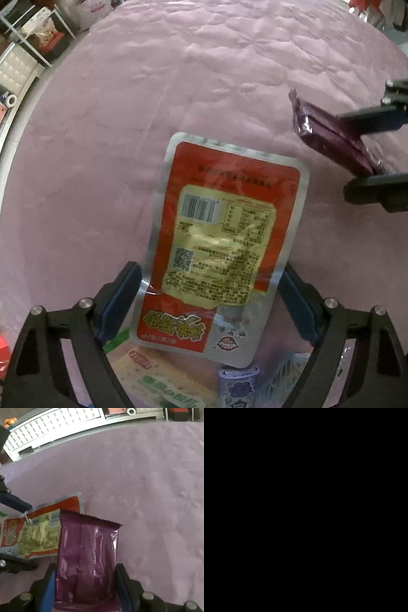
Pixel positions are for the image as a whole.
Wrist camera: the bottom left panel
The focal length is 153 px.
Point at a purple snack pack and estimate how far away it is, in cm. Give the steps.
Pixel: (85, 558)
Opposite edges: (57, 561), (115, 564)
Apparent size = √((115 - 57)² + (564 - 561)²) = 58 px
Real size ≈ 4.4 cm
Depth = focal length × real size / apparent size = 153 × 4.4 / 58 = 11.6 cm
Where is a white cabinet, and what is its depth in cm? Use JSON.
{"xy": [61, 419], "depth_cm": 110.2}
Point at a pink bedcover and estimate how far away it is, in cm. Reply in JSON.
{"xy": [185, 508], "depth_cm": 14.3}
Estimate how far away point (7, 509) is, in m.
0.259
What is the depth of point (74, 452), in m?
0.277
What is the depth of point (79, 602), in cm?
9.8
